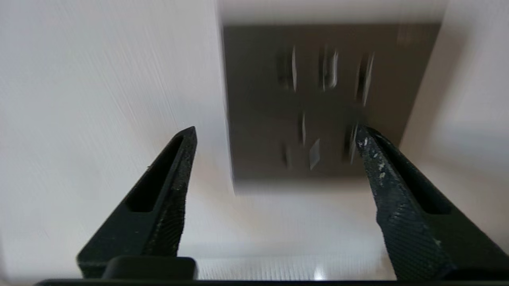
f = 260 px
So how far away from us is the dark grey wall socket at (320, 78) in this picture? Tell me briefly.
The camera is separated from the dark grey wall socket at (320, 78) by 5.0 inches.
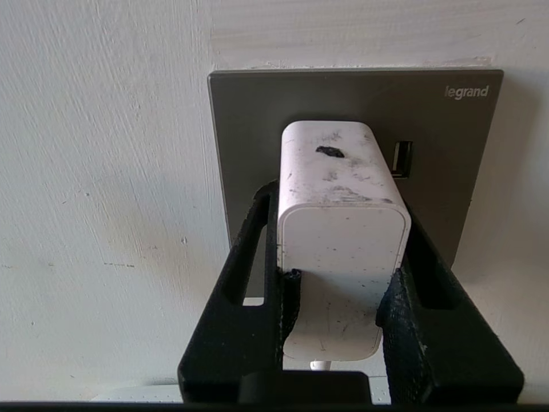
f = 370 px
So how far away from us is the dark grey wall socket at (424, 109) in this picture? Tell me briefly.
The camera is separated from the dark grey wall socket at (424, 109) by 5.0 inches.
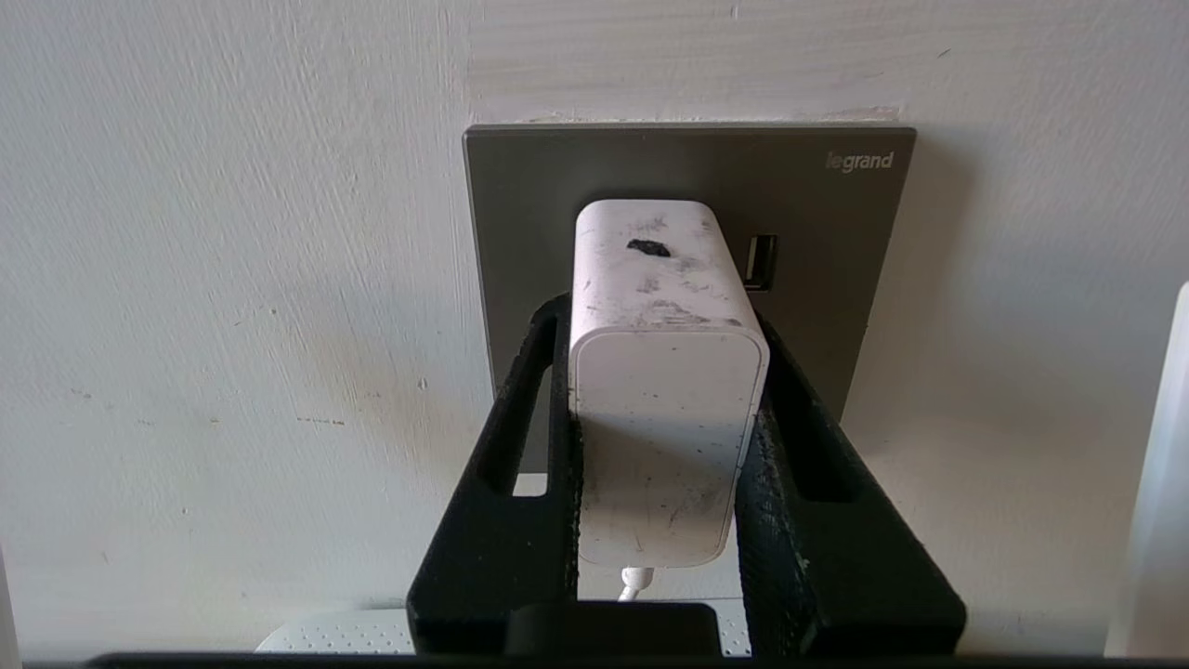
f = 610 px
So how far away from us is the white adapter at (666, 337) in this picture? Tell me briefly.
The camera is separated from the white adapter at (666, 337) by 3.6 inches.
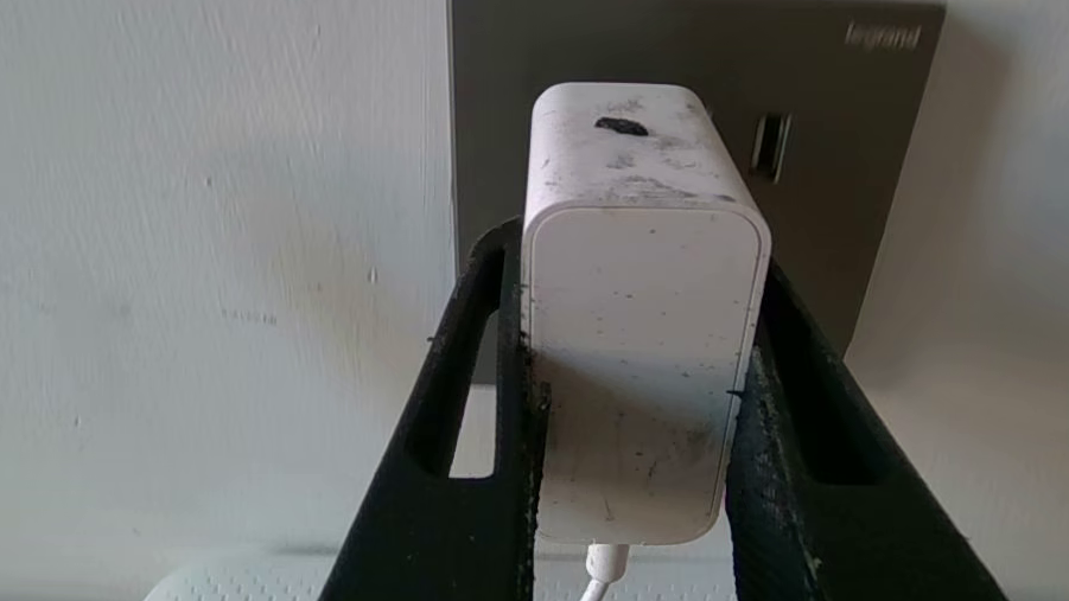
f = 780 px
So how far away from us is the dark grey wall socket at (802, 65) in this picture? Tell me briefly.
The camera is separated from the dark grey wall socket at (802, 65) by 6.1 inches.
